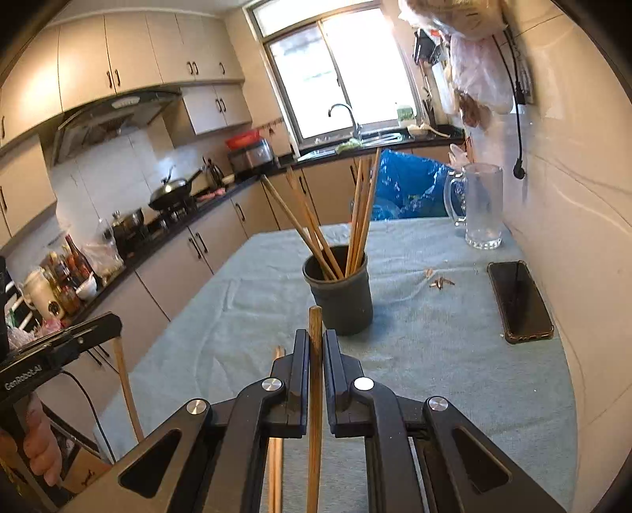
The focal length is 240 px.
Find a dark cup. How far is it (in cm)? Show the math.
Position in the image: (345, 302)
Edges: (314, 297), (369, 291)
Apparent span = sqrt((369 - 314)^2 + (297 - 291)^2) = 55 px
True span: about 7.0 cm
Distance = focal length * true span / apparent span = 240 * 7.0 / 55 = 30.5 cm
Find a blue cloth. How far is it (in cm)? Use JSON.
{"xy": [429, 341], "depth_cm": 27.5}
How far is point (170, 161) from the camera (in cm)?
152.1
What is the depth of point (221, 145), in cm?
194.5
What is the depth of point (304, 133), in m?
1.981
